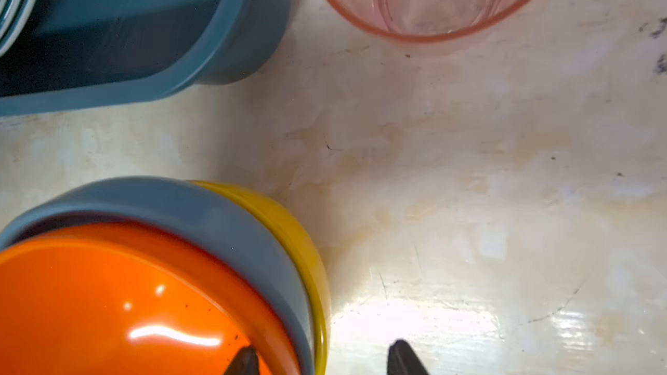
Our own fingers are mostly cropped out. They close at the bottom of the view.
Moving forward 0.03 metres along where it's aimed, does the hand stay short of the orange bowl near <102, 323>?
Yes.

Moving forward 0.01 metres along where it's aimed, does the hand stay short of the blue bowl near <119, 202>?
Yes.

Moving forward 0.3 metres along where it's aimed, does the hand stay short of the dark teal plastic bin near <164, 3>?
No.

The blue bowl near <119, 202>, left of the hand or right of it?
left

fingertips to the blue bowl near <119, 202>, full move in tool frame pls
The hand-frame displacement from the fingertips to the blue bowl near <119, 202> is 57 millimetres left, 32 millimetres up and 24 millimetres forward.

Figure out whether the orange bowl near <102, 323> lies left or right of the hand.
Pretty sure it's left.

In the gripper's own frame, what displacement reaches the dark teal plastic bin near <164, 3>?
In the end effector's own frame, reaching the dark teal plastic bin near <164, 3> takes a move of 88 millimetres left, 73 millimetres up and 159 millimetres forward.

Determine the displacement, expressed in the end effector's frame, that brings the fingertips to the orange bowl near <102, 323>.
Measured from the fingertips in the gripper's own frame, the orange bowl near <102, 323> lies 89 millimetres left, 34 millimetres down and 41 millimetres forward.

